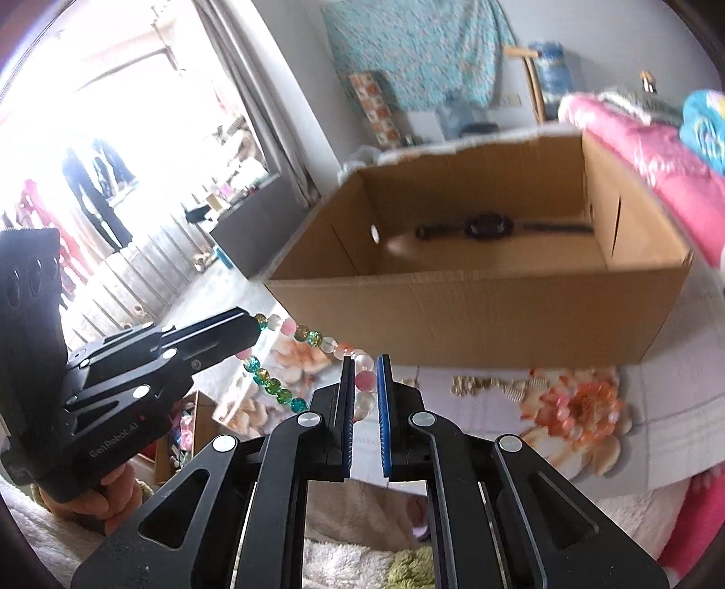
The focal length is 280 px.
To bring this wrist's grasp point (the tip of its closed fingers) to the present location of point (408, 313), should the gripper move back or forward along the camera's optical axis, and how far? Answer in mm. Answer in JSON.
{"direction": "forward", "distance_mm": 37}

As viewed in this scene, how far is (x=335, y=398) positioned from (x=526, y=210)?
11.44 inches

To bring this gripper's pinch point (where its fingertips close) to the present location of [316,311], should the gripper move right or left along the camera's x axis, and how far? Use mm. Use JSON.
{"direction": "left", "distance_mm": 39}

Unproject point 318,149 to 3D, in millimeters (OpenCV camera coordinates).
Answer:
(-344, -990, 1652)

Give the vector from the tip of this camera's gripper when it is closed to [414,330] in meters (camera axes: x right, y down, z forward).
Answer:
(0.028, -0.015, 0.050)

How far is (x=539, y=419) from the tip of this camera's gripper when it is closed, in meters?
0.12

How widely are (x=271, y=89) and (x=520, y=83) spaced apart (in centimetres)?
165.2

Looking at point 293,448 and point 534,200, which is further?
point 534,200

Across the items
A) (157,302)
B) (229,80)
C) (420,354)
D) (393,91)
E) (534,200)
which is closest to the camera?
(420,354)

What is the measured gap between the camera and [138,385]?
0.269 feet

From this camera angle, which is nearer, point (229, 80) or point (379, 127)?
point (229, 80)

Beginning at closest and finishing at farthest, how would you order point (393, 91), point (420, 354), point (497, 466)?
1. point (497, 466)
2. point (420, 354)
3. point (393, 91)

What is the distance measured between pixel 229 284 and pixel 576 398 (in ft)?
6.16

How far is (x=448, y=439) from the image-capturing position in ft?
0.22

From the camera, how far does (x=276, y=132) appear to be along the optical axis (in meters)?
1.54

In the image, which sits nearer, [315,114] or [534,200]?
[534,200]

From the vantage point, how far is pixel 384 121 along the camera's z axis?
5.512 feet

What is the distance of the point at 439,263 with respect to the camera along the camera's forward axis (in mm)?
291

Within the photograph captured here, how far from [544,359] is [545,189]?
19.4 cm

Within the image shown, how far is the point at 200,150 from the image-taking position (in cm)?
196.9

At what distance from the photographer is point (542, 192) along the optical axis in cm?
24.6

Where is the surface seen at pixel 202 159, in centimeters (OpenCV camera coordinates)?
(-156.0, -128.5, 201.0)

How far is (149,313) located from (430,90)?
9.390 feet

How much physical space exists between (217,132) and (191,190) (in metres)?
0.59

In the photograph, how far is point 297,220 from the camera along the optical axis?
65.12 inches

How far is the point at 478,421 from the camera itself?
167 mm

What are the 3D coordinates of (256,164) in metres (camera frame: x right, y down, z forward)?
(-0.741, -0.869, 1.553)
